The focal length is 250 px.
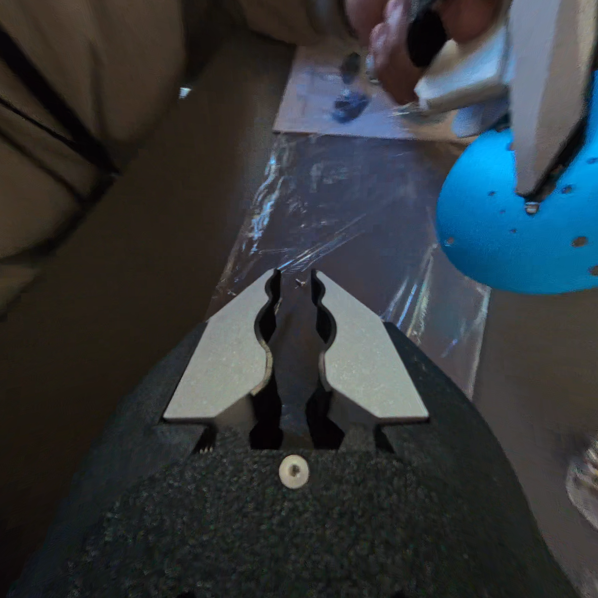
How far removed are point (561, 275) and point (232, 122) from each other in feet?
0.84

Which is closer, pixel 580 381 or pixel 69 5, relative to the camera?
pixel 580 381

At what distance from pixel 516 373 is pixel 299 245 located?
0.15 meters

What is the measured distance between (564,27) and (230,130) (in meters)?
0.22

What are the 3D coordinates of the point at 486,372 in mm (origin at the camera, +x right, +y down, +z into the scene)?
(108, 42, 144)

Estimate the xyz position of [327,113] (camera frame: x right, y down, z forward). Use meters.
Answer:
(0.024, -0.160, 0.216)

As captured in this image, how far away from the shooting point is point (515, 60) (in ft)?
0.29

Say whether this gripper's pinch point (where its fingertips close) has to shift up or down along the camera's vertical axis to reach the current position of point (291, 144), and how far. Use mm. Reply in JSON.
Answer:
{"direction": "up", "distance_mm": 116}

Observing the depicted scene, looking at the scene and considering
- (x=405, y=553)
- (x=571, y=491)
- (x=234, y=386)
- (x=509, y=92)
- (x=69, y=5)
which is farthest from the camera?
(x=69, y=5)

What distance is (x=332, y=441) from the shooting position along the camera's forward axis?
0.14m

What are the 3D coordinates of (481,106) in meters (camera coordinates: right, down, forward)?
(0.095, -0.100, 0.131)

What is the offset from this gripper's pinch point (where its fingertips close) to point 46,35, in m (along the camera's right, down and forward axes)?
(-0.174, -0.168, 0.021)

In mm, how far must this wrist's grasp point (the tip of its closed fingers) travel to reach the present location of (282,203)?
76

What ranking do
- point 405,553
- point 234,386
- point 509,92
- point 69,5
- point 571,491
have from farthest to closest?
point 69,5, point 571,491, point 509,92, point 234,386, point 405,553

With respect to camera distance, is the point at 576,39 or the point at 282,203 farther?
the point at 282,203

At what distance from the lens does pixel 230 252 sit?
191 mm

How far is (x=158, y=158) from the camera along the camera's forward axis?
0.750 ft

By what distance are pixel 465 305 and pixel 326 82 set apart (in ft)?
0.74

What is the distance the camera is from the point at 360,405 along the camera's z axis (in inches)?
2.58

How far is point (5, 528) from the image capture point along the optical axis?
15.7cm

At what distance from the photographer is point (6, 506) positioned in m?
0.16

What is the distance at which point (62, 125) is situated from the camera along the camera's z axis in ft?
0.64

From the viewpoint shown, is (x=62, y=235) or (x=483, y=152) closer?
(x=483, y=152)

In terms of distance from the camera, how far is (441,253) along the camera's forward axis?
16.8cm

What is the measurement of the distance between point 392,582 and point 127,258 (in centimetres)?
23.7

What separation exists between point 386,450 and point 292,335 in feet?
0.36

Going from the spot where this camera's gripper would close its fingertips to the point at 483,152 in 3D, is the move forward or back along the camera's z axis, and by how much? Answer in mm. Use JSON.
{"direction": "back", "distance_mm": 39}
